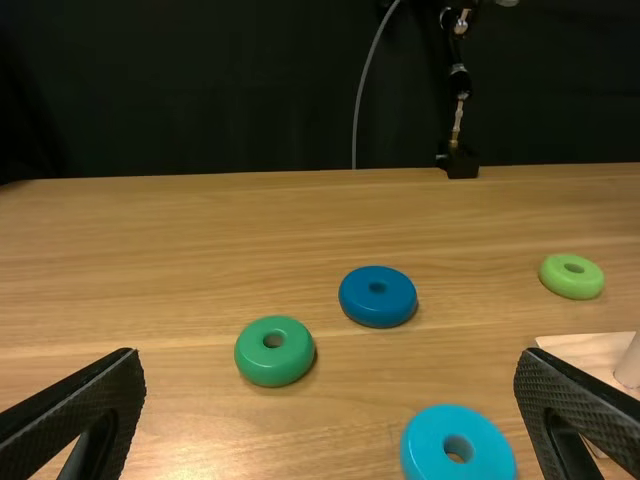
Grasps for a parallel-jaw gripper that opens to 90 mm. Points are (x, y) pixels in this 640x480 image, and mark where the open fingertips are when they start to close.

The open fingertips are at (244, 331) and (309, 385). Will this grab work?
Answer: Yes

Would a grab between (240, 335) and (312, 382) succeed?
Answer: Yes

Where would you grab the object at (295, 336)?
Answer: [[220, 363], [327, 349]]

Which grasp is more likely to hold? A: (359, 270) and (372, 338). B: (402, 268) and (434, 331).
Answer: A

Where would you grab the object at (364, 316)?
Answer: [[326, 295], [427, 306]]

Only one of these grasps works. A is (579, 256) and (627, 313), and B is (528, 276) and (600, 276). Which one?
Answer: B

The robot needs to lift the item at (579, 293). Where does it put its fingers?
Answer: [[527, 267], [614, 297]]

